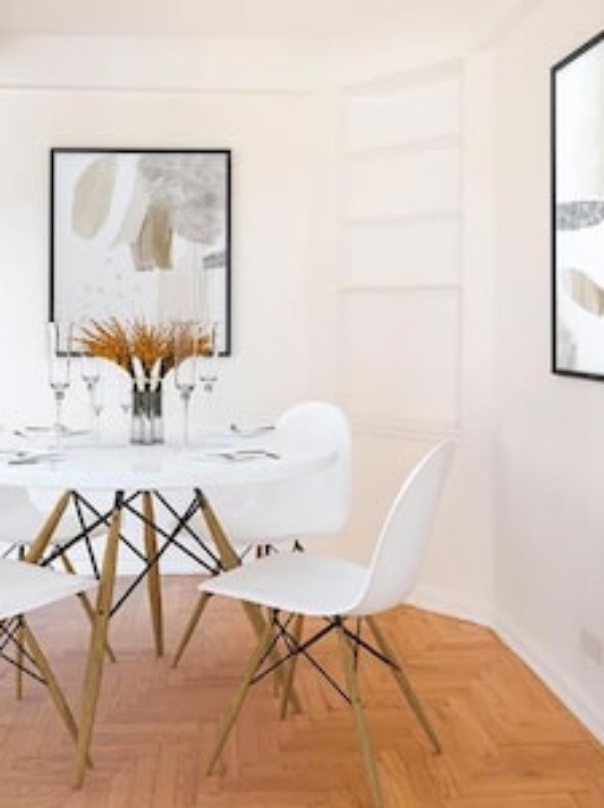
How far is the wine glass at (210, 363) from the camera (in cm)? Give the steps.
Edge pixels: (212, 322), (206, 395)
Real size ~ 34.9 cm
Size in the image = sqrt((212 - 206)**2 + (395 - 322)**2) = 73 px
Focal length ~ 890 px
Distance from the camera = focal length * real size / size in the image = 890 * 34.9 / 73 = 425.5 cm
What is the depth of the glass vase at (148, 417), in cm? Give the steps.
Edge pixels: (145, 384), (146, 445)
Real size ~ 19.1 cm
Size in the image = sqrt((146 - 145)**2 + (445 - 384)**2) = 61 px
Distance from the camera = focal length * real size / size in the image = 890 * 19.1 / 61 = 278.7 cm
